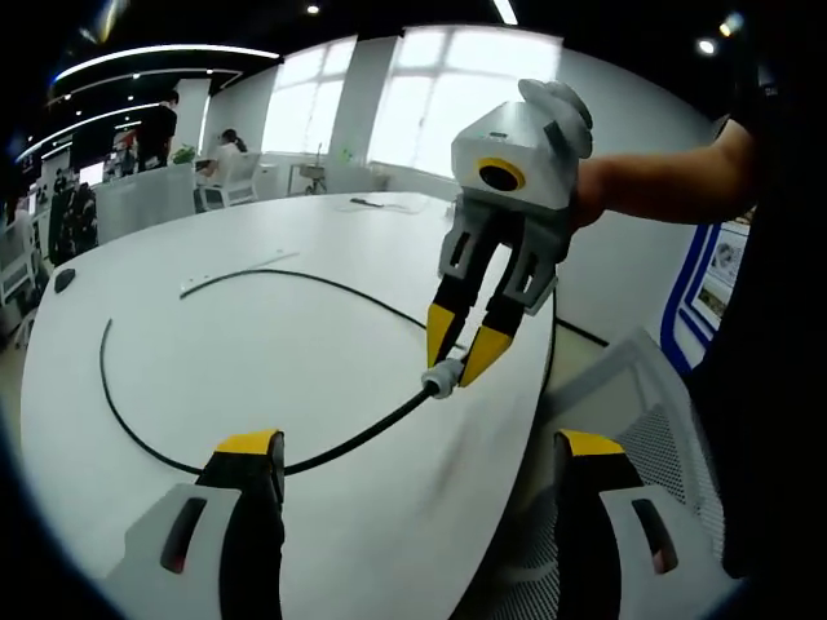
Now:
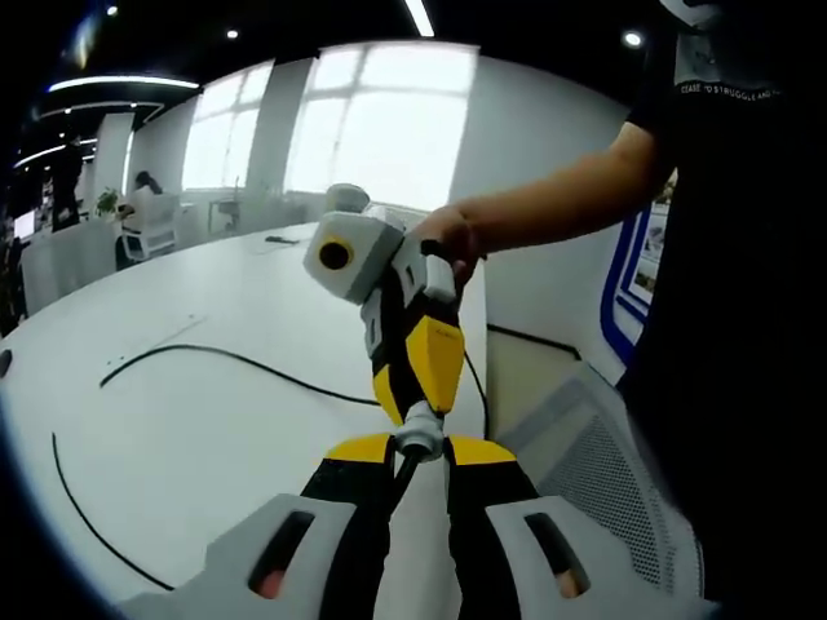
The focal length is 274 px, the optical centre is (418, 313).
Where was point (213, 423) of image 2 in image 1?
[299, 331]
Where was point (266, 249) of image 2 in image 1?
[351, 208]
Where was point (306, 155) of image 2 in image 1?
[391, 128]
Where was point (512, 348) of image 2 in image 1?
[574, 342]
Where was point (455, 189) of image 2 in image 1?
hidden
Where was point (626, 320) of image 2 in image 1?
[685, 337]
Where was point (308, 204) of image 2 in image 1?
[390, 175]
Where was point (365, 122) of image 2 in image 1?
[450, 101]
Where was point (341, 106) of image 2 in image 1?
[427, 84]
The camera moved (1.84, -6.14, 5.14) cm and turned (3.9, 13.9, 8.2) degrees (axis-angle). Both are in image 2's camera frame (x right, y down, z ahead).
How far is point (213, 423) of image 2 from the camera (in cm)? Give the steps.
Same point in image 1: (299, 331)
Lens distortion: too large to triangulate
Estimated depth ≈ 25.6 cm
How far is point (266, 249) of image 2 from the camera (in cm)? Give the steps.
Same point in image 1: (351, 208)
Lens distortion: too large to triangulate
Estimated depth ≈ 98.6 cm
